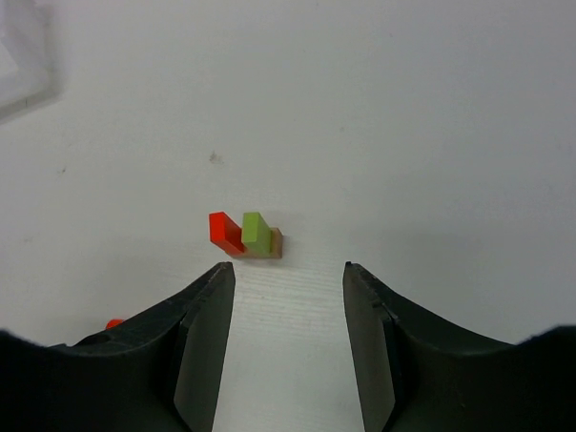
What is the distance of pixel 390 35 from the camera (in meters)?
0.423

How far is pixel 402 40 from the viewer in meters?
0.418

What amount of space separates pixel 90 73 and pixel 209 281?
19.33 inches

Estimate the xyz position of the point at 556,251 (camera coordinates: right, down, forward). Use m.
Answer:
(0.230, 0.030, 0.319)

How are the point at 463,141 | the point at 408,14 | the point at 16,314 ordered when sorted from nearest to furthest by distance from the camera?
1. the point at 463,141
2. the point at 16,314
3. the point at 408,14

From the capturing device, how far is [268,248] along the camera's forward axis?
33.5 centimetres

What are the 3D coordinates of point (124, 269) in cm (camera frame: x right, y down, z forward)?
(-17.1, 5.6, 38.9)

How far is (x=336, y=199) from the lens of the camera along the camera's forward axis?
0.371 metres

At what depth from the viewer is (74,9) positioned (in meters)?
0.544

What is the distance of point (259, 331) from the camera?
343 mm

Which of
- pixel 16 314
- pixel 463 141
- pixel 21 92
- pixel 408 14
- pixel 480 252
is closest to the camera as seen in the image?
pixel 480 252

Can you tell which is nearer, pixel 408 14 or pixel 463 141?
pixel 463 141

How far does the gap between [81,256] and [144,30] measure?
30.9cm

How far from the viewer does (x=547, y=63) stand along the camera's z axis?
0.377m

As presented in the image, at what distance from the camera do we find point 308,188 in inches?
15.00

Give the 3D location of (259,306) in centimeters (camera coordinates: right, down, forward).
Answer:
(-2.6, 8.5, 35.1)

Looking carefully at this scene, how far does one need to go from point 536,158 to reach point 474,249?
10.7 cm

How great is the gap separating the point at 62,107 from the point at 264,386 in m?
0.428

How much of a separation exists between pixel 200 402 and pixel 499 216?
1.058ft

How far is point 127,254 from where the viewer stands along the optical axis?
15.54 inches

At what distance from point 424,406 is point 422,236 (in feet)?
0.990

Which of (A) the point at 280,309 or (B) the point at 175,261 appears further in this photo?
(B) the point at 175,261

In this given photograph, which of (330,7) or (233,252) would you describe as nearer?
(233,252)
